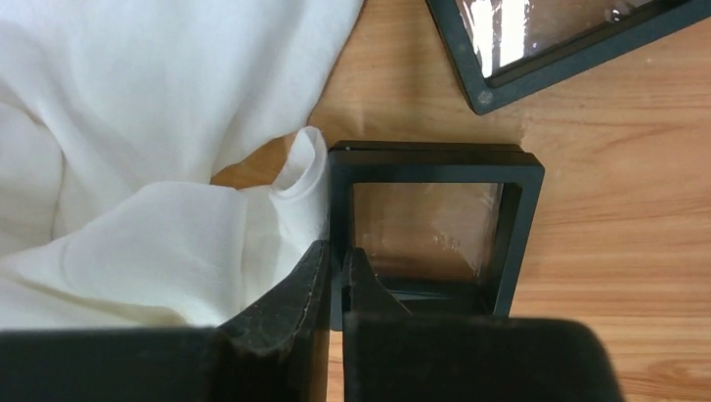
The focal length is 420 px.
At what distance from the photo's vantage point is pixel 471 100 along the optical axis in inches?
4.95

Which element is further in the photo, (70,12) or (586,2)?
(70,12)

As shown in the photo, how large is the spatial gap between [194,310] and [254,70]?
0.09 meters

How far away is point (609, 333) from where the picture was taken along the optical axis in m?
0.18

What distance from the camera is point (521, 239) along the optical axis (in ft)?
0.48

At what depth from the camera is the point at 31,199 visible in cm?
15.6

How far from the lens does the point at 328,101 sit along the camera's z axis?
15.6 centimetres

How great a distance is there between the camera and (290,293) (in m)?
0.10

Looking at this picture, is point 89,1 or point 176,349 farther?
point 89,1

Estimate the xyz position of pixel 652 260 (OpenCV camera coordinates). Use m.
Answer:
(0.117, 0.023, 0.163)

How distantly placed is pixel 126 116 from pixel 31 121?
0.03 meters

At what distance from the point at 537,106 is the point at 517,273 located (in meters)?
0.06

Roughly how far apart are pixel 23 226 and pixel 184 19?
0.10 metres

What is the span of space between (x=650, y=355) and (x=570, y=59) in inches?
5.68

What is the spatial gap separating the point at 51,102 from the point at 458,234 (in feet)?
0.54

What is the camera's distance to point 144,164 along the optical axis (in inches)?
6.52

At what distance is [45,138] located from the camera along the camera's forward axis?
157mm

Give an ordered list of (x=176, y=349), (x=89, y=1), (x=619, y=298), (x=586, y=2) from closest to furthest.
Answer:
(x=176, y=349)
(x=586, y=2)
(x=89, y=1)
(x=619, y=298)

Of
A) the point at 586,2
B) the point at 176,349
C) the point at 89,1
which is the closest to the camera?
the point at 176,349

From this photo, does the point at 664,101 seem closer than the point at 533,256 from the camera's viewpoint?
Yes

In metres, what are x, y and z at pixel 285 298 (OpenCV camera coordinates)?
(-0.016, 0.022, 0.095)

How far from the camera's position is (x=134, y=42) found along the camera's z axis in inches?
6.10

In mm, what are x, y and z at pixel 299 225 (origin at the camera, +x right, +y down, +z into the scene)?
(-19, 8, 146)
